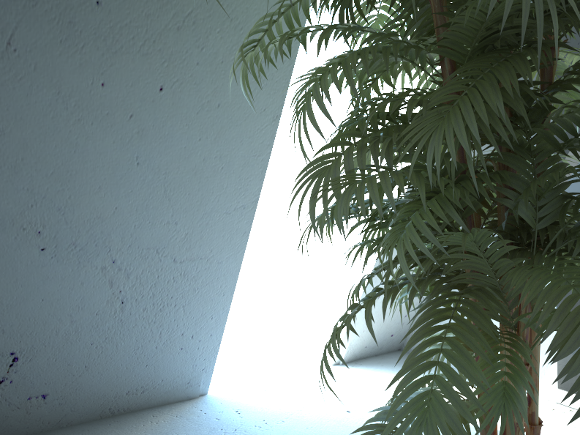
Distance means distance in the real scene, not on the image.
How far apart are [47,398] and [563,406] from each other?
2013 mm

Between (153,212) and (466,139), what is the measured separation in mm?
1402

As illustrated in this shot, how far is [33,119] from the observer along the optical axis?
1.75 metres

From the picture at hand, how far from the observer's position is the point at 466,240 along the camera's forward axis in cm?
104

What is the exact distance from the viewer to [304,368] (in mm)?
3213

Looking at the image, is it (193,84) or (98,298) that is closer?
(193,84)

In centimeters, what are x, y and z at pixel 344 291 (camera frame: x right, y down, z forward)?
(26, 35, 308)

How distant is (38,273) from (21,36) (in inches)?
31.4

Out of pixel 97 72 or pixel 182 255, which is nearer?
pixel 97 72

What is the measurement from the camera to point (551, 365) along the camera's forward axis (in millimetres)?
2573

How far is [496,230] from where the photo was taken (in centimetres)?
119

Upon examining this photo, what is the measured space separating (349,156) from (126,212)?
4.05 feet

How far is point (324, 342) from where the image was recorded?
3.29 meters

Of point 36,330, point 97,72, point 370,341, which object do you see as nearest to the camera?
point 97,72

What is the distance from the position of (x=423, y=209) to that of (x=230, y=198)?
126 centimetres

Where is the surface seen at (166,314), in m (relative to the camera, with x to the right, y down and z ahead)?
(-0.47, 0.37, 2.47)

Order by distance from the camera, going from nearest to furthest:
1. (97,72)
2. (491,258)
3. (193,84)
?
(491,258) → (97,72) → (193,84)

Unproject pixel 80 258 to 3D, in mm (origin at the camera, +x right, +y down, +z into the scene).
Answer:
(-677, 135, 2125)

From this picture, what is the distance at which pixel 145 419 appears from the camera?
2.68m

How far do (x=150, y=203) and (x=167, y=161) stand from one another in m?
0.16

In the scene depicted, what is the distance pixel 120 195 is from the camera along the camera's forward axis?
2030 millimetres

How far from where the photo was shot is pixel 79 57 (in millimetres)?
1699

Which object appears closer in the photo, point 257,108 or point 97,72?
point 97,72
